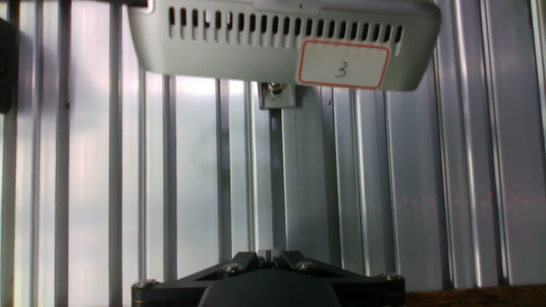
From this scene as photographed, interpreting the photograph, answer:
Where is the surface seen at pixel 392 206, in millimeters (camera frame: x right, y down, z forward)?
(85, 41, 282)

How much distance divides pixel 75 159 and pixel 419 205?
0.254 m

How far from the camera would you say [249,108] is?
288 mm

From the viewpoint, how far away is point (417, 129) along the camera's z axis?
28.5 centimetres

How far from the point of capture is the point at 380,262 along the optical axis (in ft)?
0.911

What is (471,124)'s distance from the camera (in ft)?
0.934

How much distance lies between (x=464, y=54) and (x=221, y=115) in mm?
187

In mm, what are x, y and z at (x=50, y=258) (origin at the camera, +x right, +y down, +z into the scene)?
(-162, 79, 280)

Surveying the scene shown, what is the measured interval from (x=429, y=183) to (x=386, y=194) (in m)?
0.032

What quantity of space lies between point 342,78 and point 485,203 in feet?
0.739

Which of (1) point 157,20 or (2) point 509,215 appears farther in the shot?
(2) point 509,215

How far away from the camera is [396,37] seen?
0.339 feet

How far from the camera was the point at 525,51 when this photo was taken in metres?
0.288

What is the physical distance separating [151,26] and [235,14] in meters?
0.022

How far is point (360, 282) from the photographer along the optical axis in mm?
118

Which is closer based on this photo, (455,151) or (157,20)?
(157,20)

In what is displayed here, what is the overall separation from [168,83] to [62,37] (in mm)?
88

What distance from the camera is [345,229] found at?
0.280 metres

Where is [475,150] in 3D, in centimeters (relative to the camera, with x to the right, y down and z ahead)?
(14.6, 0.0, 28.3)

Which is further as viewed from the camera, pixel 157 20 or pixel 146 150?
pixel 146 150

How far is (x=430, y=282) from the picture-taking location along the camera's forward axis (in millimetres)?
276
